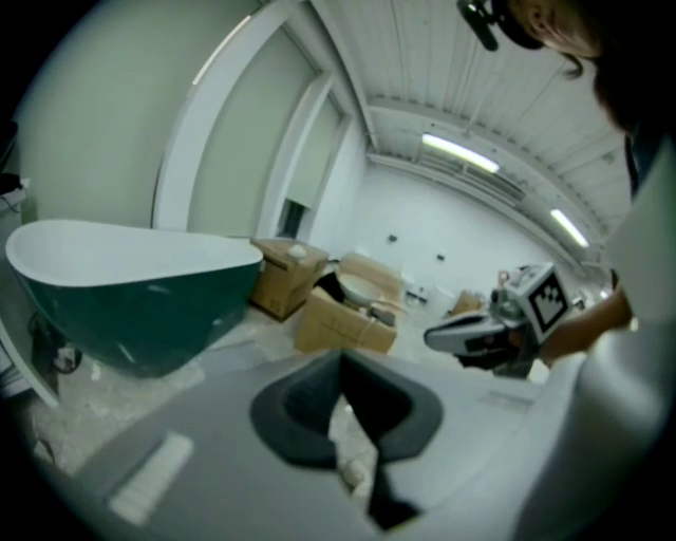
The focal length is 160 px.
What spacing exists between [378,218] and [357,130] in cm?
175.0

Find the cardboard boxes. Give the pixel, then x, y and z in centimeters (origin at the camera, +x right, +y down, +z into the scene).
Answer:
(343, 323), at (2.4, 29.4, 85.5)

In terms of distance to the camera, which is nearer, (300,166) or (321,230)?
(300,166)

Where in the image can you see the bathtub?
[127, 300]

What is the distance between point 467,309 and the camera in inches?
101.40

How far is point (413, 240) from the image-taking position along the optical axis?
314.1cm

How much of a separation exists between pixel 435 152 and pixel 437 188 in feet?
2.475

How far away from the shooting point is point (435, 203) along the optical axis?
9.447ft

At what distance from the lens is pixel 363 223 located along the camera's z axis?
3393 millimetres

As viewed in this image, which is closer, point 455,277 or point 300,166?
point 300,166

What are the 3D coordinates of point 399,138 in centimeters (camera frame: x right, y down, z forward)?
(111.4, -244.1, 234.5)

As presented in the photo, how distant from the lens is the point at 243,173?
1115mm

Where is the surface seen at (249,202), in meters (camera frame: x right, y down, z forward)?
(-0.841, -0.644, 1.316)

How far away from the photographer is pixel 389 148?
9.167 feet

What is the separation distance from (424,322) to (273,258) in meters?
2.273

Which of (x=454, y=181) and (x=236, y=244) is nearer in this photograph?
(x=236, y=244)

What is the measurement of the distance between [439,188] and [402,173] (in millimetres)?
843

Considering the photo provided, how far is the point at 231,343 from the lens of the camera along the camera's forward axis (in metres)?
0.810

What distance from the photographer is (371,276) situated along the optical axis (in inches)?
47.94
